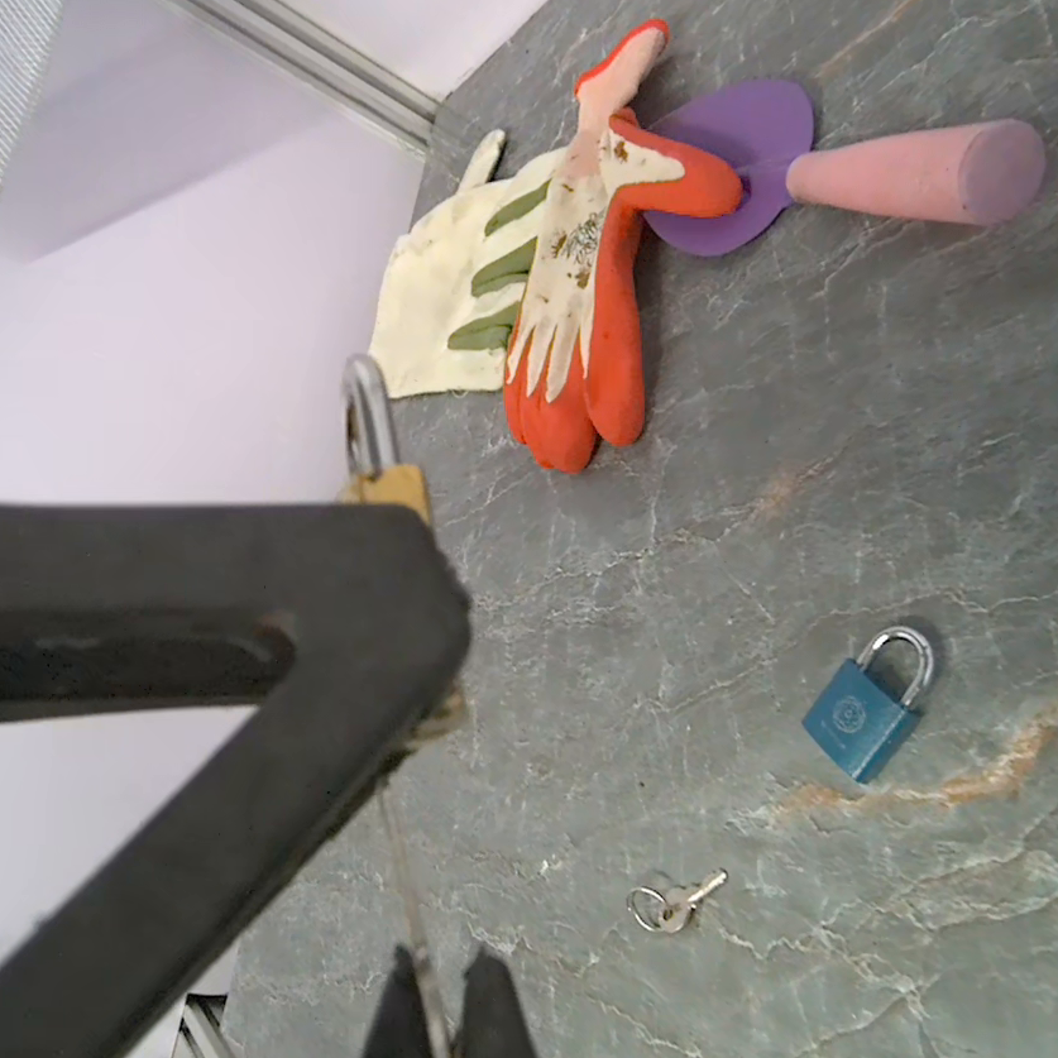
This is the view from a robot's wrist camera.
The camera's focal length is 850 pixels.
From the middle of the image, which direction, right or left, should a sideways sweep go so that it meets the padlock located at (x=861, y=723) on its way to the border? -> Right.
With the camera looking straight north, which compass direction, east or west, leads from the thin metal key located at (x=659, y=913) toward the padlock located at (x=861, y=723)? -> East.
